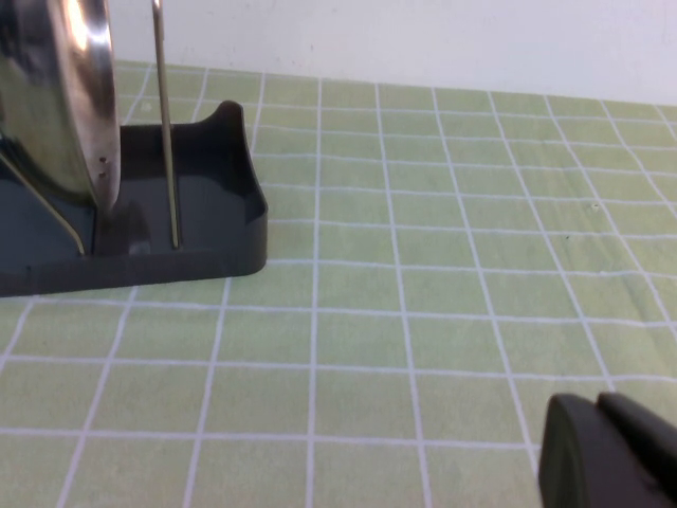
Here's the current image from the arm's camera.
Okay, the spot at pixel x=656, y=152 versus the rack @ x=201, y=233: which one's closer to the camera? -> The rack @ x=201, y=233 sits closer.
What distance separates the rack @ x=201, y=233 from the spot at pixel x=656, y=152? -> Approximately 0.363 metres.
Which sits closer to the camera, the spot at pixel x=506, y=249 or the spot at pixel x=555, y=16, in this frame? -> the spot at pixel x=506, y=249
Distance from camera: which is greater, the spot at pixel x=407, y=173 or the spot at pixel x=658, y=309? -> The farther one is the spot at pixel x=407, y=173.
What's the distance to the spot at pixel x=268, y=170 from the camera position? -> Somewhere near 0.442 metres.
Give me the direct distance from the spot at pixel x=407, y=173 to the spot at pixel x=432, y=132. -> Roughly 0.064 metres.
